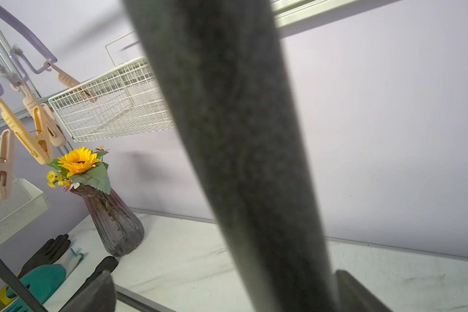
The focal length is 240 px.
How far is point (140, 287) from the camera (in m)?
0.518
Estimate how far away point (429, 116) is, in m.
0.309
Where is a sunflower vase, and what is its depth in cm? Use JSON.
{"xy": [80, 176], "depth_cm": 49.5}
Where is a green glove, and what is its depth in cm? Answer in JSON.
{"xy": [44, 279], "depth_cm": 61.6}
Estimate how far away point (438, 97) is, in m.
0.296
